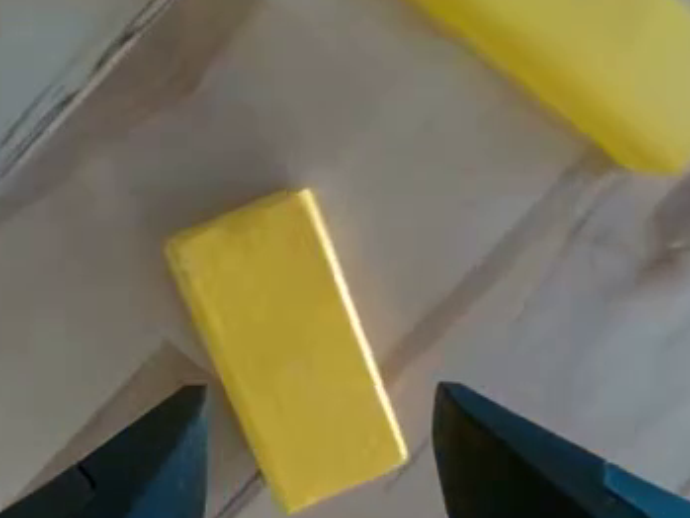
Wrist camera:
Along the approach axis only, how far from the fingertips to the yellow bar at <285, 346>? roughly 0.6 inches
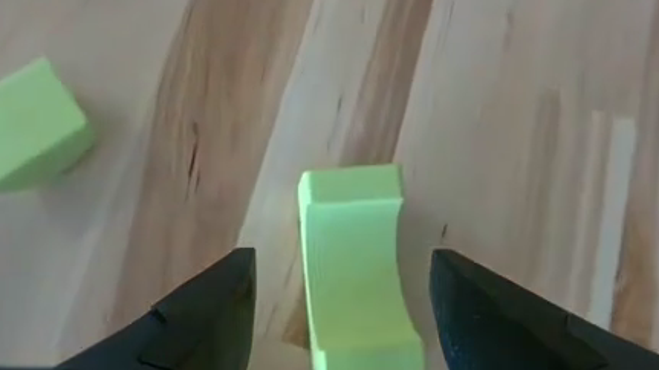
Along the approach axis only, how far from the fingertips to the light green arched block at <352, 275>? roughly 1.2 inches
